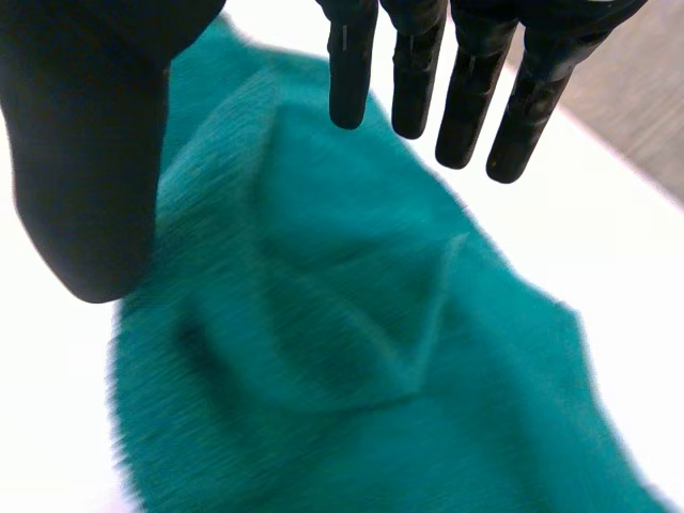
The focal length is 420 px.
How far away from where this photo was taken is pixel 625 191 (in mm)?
530

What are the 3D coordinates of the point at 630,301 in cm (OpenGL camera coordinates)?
(27.6, -4.6, -39.5)

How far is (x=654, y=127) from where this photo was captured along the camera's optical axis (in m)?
0.57

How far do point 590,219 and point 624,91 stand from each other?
0.26 meters

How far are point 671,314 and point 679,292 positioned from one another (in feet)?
0.14

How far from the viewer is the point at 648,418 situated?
0.32 m

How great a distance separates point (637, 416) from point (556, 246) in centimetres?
16.4

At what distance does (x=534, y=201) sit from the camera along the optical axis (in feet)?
1.49

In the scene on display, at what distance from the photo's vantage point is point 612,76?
23.53 inches

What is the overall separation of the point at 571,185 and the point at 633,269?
0.12 meters

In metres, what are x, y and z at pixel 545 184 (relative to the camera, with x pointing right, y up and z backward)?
(0.239, 0.079, -0.483)

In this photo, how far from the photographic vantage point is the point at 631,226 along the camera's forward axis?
479mm

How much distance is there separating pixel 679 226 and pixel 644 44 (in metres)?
0.25

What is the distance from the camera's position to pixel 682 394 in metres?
0.34

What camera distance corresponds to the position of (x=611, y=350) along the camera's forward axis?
1.152ft

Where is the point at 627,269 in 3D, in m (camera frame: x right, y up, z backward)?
(0.295, -0.017, -0.425)

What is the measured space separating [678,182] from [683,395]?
13.77 inches

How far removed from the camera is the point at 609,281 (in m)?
0.40
